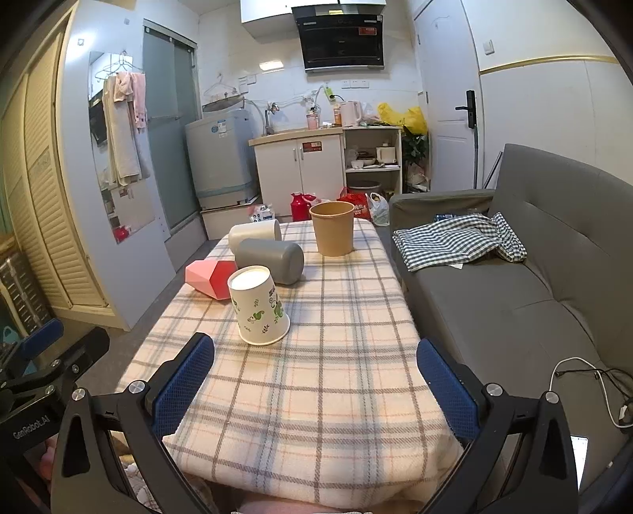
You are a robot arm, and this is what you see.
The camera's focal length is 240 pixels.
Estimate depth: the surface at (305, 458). ~16.3 cm
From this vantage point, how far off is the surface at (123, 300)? ~104.1 cm
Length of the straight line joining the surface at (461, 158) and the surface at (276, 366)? ~172.9 cm
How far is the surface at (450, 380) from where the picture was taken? ~7.1 cm
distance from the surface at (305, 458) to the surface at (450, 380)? ~16.6 cm
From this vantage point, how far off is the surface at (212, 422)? ~19.6 cm
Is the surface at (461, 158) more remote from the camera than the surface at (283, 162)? no
